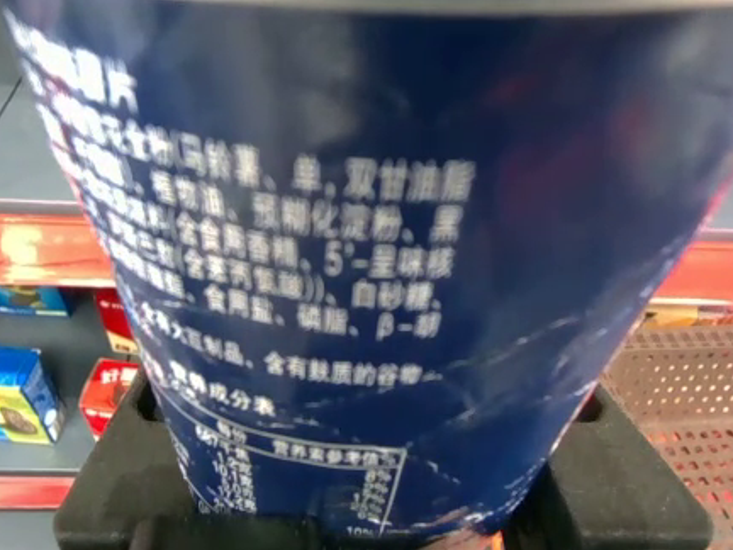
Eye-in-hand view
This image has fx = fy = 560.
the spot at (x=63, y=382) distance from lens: 59.8 centimeters.
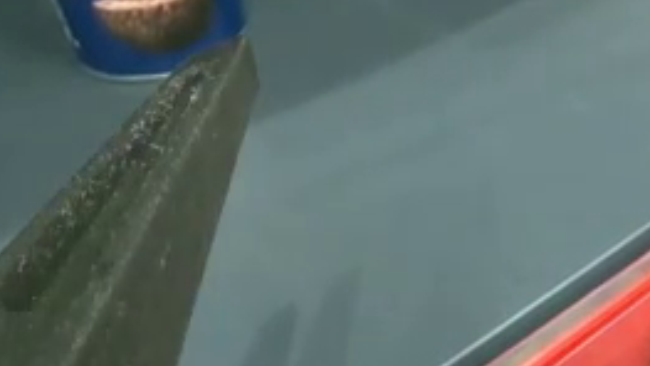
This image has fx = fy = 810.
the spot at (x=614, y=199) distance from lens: 22.5 centimeters.
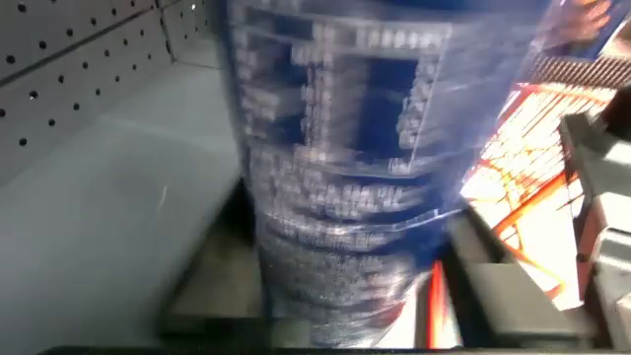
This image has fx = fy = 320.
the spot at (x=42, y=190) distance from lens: 20.1 centimeters.
